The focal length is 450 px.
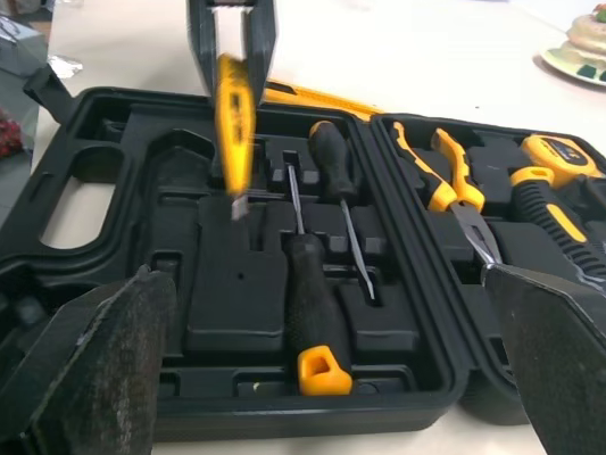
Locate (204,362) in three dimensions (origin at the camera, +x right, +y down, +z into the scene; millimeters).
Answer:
(-40, 54, 180)

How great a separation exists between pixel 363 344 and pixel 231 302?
0.059 meters

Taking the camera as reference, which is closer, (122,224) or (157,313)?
(157,313)

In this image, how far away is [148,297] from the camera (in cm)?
8.5

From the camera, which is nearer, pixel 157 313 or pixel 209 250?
pixel 157 313

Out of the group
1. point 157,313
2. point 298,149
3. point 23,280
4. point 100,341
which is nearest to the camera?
point 100,341

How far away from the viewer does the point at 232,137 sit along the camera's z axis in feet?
0.740

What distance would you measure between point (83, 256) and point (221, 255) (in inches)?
2.34

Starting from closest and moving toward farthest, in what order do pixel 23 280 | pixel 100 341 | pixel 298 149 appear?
pixel 100 341, pixel 23 280, pixel 298 149

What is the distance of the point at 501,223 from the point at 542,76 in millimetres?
423

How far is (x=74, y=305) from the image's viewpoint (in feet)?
0.237

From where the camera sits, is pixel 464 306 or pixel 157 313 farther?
pixel 464 306

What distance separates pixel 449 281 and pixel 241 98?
5.62 inches

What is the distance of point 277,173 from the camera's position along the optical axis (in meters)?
0.276

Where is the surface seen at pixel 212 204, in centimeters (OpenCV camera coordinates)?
(-4.9, -1.3, 24.2)

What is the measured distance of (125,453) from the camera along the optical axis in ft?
0.224

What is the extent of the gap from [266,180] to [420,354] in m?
0.140

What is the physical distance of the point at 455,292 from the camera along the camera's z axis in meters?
0.217

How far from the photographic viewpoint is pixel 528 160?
1.116 feet

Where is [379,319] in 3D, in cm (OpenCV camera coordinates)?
(3.4, 4.1, 20.1)

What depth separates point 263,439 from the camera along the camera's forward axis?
177mm

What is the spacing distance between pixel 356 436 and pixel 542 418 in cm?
12.0

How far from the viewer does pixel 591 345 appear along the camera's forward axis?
65 mm
